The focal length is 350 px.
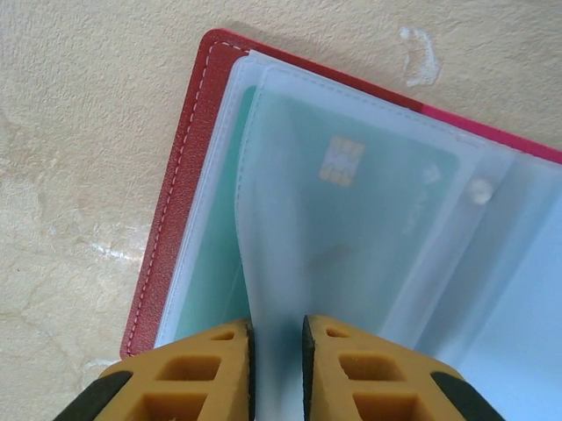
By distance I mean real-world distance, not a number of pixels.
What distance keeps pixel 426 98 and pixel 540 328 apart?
74 mm

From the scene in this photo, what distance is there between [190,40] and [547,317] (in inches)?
4.96

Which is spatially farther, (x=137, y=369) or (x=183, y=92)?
(x=183, y=92)

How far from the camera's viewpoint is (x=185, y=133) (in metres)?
0.097

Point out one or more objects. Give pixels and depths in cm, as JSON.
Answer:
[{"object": "red card holder", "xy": [171, 202], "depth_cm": 10.2}, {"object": "teal credit card", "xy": [369, 202], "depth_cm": 9.4}]

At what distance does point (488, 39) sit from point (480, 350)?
3.40 inches

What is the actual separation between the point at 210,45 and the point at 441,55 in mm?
59

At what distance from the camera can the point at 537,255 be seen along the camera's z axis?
0.308ft

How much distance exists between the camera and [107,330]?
0.377ft

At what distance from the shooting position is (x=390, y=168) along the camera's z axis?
3.62 inches

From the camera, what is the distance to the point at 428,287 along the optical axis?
0.328 ft

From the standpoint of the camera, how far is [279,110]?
9.1 centimetres

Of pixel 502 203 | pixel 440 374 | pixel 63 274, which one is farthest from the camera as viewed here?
pixel 63 274

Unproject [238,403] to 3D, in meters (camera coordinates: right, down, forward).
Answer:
(-0.007, 0.036, 0.063)

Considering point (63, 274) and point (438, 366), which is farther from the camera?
point (63, 274)

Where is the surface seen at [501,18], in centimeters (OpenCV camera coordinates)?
(5.4, -4.6, 8.3)

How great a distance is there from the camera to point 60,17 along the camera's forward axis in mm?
94

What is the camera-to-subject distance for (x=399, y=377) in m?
0.065
